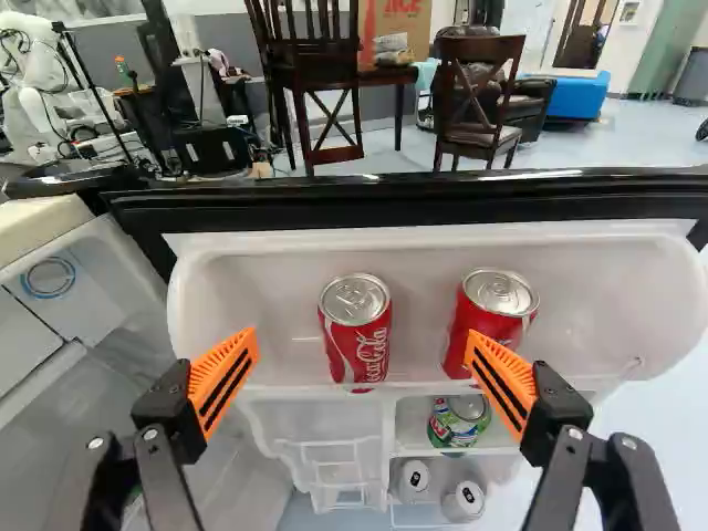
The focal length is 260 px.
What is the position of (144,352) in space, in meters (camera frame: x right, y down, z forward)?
(-0.326, 0.113, 0.385)

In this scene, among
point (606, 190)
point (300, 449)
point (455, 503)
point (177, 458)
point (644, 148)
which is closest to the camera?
point (177, 458)

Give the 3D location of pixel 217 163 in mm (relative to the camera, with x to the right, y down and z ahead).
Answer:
(-760, -578, 1351)

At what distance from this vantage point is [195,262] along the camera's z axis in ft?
0.63

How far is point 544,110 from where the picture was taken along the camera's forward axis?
2.46m

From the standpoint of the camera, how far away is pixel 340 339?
19.4 cm

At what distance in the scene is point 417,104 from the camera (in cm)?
366.0

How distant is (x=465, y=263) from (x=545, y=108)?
3176mm

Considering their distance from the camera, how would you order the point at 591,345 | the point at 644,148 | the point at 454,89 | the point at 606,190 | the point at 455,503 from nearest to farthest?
1. the point at 606,190
2. the point at 591,345
3. the point at 455,503
4. the point at 454,89
5. the point at 644,148

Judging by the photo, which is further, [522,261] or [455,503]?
[455,503]

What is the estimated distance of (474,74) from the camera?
1.45 metres

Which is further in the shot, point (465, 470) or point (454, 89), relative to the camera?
point (454, 89)

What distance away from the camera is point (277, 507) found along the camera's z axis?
21.61 inches

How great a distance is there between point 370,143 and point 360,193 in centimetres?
326.9

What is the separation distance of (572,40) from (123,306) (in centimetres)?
834.0

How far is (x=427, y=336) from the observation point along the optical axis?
0.862ft

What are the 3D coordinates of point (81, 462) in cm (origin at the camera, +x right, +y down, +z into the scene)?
(-10.1, 6.6, 8.9)

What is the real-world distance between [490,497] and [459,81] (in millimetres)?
1828

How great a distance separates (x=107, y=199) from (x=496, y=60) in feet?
5.47

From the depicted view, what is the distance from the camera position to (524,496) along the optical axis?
656mm

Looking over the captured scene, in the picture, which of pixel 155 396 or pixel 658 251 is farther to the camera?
pixel 658 251

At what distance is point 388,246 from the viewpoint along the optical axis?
0.20 m

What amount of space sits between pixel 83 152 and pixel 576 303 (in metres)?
2.47
